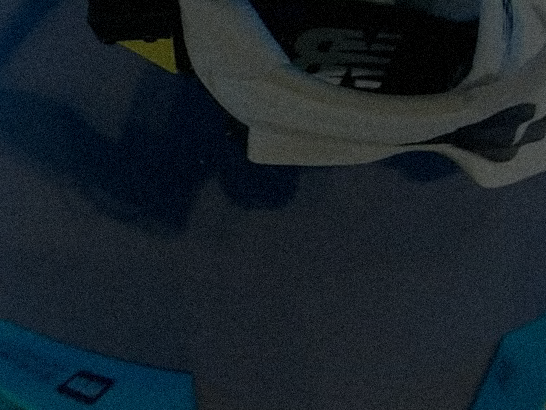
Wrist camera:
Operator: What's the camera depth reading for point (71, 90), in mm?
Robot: 270 millimetres
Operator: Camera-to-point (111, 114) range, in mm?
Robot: 271 millimetres
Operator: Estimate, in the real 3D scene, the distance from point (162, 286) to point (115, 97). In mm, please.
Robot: 214 millimetres
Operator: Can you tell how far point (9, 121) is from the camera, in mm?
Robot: 279 millimetres
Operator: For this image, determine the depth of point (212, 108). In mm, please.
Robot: 265 millimetres
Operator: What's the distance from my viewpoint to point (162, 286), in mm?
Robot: 287 millimetres
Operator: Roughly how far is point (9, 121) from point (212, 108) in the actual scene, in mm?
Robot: 319 millimetres
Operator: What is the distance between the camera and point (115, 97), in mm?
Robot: 268 millimetres
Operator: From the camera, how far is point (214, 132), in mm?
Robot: 268 millimetres
